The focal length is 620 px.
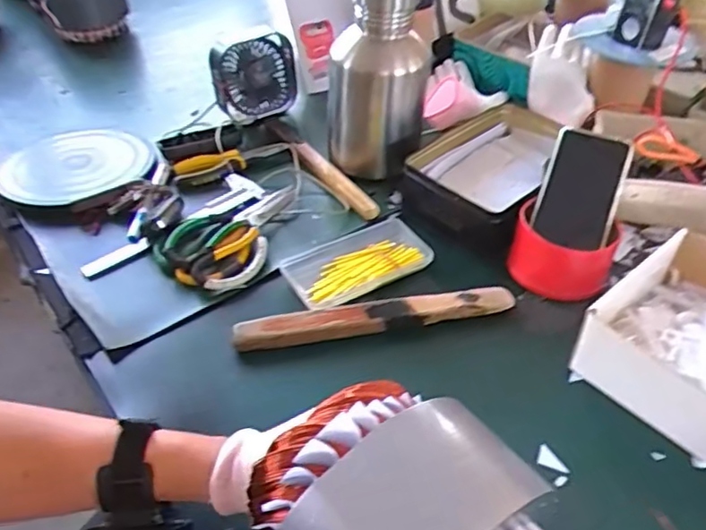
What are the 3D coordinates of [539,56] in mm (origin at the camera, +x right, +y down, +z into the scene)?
(258, -288, 851)

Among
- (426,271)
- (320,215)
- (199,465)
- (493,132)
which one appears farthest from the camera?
(493,132)

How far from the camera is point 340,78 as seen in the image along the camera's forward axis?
0.731m

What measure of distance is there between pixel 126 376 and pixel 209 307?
0.341 ft

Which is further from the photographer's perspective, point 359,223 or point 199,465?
point 359,223

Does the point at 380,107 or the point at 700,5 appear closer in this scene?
the point at 380,107

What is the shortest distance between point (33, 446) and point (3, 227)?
1.451 ft

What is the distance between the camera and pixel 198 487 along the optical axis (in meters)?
0.414

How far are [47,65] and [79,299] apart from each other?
67.9 cm

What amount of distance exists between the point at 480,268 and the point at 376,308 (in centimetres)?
12.5

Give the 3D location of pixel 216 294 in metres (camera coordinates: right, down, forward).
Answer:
(-0.143, 0.031, 0.646)

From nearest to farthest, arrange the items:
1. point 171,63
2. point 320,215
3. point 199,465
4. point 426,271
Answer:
point 199,465, point 426,271, point 320,215, point 171,63

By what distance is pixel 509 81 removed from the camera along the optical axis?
946 millimetres

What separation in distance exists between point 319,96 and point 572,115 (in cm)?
38.7

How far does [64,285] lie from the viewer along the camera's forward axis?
0.653m

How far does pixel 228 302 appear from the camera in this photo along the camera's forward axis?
64.6cm

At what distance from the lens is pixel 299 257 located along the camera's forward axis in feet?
2.208

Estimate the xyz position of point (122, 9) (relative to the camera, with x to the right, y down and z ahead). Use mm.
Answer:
(-429, -476, 1145)

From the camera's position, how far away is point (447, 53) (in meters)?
0.969

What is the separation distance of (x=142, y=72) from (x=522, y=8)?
664 mm

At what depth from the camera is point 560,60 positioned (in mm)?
856

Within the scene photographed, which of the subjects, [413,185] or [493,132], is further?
[493,132]

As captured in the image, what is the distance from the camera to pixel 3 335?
5.540 ft
